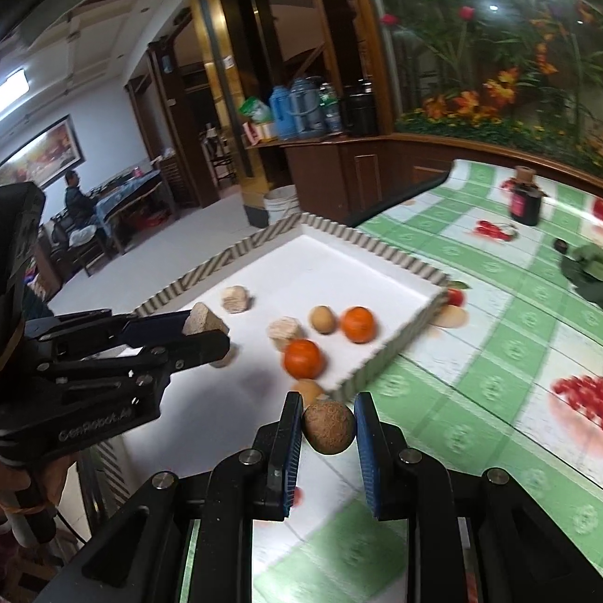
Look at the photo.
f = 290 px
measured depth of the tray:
14 inches
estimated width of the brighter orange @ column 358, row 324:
1 inch
